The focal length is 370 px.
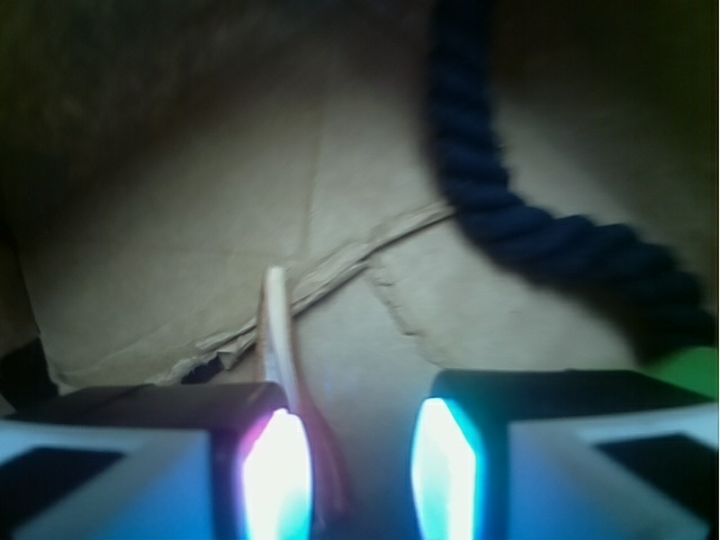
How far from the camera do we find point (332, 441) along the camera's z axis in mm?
104

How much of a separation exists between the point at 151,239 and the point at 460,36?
113 millimetres

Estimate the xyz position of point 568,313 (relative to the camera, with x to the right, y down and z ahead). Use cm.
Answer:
(6.8, 1.1, 10.9)

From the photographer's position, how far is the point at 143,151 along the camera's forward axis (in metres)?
0.12

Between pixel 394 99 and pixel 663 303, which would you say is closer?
pixel 663 303

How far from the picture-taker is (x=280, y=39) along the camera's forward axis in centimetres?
13.4

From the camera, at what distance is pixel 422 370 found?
0.11 meters

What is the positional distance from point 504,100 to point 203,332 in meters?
0.12

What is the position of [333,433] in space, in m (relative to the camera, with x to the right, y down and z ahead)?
(-0.002, 0.045, 0.104)

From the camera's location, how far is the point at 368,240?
11.7 centimetres

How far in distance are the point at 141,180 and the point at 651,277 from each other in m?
0.16

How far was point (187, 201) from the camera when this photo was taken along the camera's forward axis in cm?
12.2

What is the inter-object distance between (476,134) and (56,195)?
0.14m

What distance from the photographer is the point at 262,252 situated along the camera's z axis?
11.8 cm

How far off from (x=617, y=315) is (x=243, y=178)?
0.12m

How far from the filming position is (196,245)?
0.12 m

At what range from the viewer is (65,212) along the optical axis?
12.2 centimetres

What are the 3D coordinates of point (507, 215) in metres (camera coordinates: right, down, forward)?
(0.047, -0.017, 0.105)

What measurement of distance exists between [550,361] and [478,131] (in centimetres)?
7.0
